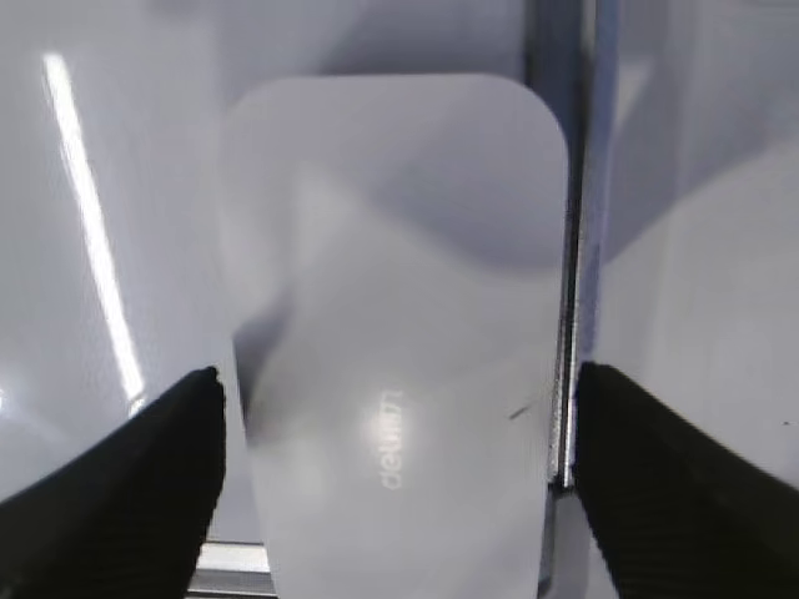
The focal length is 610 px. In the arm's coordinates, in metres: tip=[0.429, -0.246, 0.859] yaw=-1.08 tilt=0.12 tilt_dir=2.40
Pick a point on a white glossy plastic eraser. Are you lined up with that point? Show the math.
White glossy plastic eraser: at (393, 337)
Going straight down, the gripper lands at: (396, 405)
Gap right in the picture ≈ 0.000 m
Gap up in the picture ≈ 0.017 m
Picture right, in the arm's axes = (cos(yaw), sin(yaw)) = (cos(-1.08), sin(-1.08)) = (0.471, -0.882)
Picture up, in the arm's axes = (-sin(yaw), cos(yaw)) = (0.882, 0.471)
Move = gap right · picture right + gap up · picture up = 0.000 · (0.471, -0.882) + 0.017 · (0.882, 0.471) = (0.015, 0.008) m
Goal = tip + move = (0.429, -0.246) + (0.015, 0.008) = (0.444, -0.238) m
Length of the move = √(0.015² + 0.008²) = 0.017 m
Lined up (within 0.02 m)? 0.017 < 0.02, so yes
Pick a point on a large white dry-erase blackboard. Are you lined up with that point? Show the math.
Large white dry-erase blackboard: at (576, 248)
Going straight down, the gripper lands at: (396, 405)
Gap right in the picture ≈ 0.036 m
Gap up in the picture ≈ 0.024 m
Picture right, in the arm's axes = (cos(yaw), sin(yaw)) = (cos(-1.08), sin(-1.08)) = (0.471, -0.882)
Picture up, in the arm's axes = (-sin(yaw), cos(yaw)) = (0.882, 0.471)
Move = gap right · picture right + gap up · picture up = 0.036 · (0.471, -0.882) + 0.024 · (0.882, 0.471) = (0.038, -0.020) m
Goal = tip + move = (0.429, -0.246) + (0.038, -0.020) = (0.467, -0.266) m
Length of the move = √(0.038² + (-0.020)²) = 0.043 m
Lined up (within 0.02 m)? 0.043 ≥ 0.02, so no
